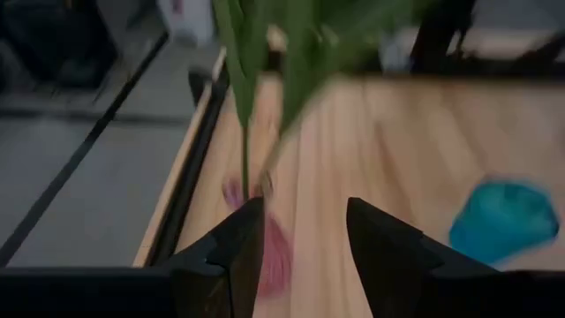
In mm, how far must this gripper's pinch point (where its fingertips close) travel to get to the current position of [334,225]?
228

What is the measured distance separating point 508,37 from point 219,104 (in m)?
0.56

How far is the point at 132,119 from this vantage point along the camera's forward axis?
1.73 m

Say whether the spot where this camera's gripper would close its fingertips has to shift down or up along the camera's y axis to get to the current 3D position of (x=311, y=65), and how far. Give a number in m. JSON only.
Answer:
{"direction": "up", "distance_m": 0.062}

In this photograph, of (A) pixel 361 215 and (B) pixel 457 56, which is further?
(B) pixel 457 56

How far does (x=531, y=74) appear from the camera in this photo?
19.91 inches

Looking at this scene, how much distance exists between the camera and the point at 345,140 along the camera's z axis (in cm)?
41.2

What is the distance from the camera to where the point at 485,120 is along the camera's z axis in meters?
0.44

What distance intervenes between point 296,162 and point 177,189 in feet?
0.51

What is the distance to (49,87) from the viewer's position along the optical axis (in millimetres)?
1912

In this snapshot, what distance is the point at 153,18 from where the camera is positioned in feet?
8.38

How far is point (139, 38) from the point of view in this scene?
7.617ft

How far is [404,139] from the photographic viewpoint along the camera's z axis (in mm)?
413

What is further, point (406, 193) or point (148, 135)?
point (148, 135)

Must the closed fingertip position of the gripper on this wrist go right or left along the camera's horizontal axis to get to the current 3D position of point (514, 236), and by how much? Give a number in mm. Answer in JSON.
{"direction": "right", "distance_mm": 191}

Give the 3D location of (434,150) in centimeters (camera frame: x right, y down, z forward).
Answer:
(21.1, -1.5, 39.8)

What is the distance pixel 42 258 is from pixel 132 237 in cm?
35.3

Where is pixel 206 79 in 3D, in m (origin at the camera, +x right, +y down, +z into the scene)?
(-0.128, -0.134, 0.467)

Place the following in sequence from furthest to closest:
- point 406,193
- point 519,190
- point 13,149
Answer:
point 13,149 → point 406,193 → point 519,190

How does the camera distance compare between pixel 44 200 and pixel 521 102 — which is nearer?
pixel 521 102

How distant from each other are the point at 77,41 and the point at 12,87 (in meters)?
0.63

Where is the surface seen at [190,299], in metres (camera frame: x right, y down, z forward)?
(-0.013, 0.019, 0.040)

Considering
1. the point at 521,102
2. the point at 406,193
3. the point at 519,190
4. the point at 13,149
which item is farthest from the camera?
the point at 13,149

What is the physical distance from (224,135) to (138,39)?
2.40 meters

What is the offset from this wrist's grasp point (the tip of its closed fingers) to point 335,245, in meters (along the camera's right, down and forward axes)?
(0.046, 0.072, 0.202)

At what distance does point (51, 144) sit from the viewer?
61.86 inches

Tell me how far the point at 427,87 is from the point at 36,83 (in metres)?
2.46
